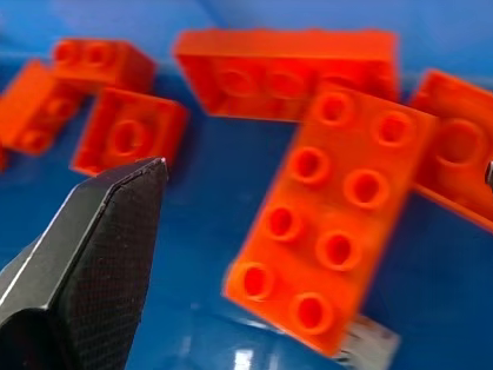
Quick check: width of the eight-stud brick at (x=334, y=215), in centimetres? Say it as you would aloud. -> Three centimetres
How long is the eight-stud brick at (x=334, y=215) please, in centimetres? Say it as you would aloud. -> Six centimetres
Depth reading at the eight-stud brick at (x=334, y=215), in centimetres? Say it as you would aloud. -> Twelve centimetres
